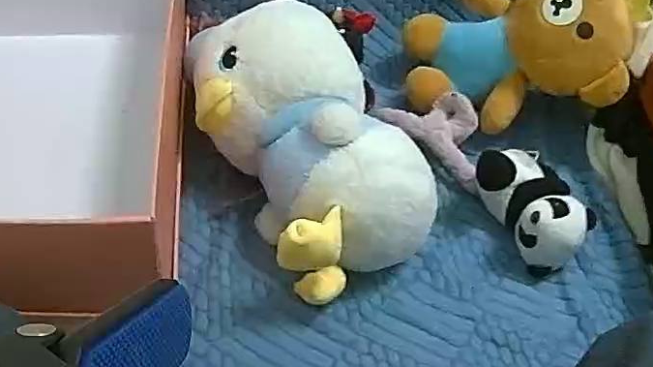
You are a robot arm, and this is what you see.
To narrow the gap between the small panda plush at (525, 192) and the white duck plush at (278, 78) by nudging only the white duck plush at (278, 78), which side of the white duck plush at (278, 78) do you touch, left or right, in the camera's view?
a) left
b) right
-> a)
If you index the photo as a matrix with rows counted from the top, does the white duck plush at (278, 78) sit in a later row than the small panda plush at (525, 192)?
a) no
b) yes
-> a)
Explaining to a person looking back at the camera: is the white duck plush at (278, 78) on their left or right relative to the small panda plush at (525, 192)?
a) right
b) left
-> a)
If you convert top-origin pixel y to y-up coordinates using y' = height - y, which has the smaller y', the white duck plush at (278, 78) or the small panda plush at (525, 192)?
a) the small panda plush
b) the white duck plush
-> a)
